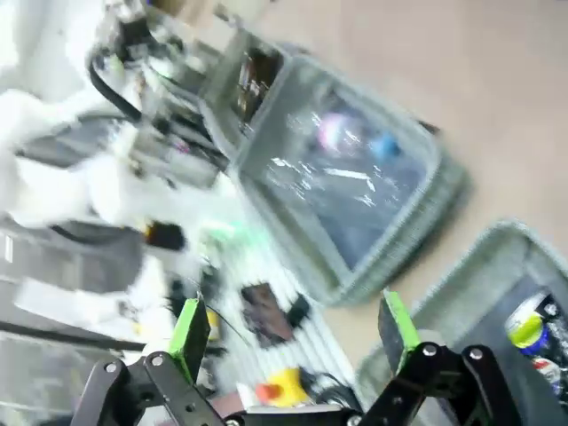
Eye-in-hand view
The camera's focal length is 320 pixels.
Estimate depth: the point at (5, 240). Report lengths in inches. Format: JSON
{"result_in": 93.3}
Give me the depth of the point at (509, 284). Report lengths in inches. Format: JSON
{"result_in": 10.0}
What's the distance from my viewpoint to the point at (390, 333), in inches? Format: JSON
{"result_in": 4.6}
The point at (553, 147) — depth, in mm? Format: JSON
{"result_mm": 246}
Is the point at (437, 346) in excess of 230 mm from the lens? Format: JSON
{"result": false}
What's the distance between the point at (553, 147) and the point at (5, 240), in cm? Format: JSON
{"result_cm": 375.6}
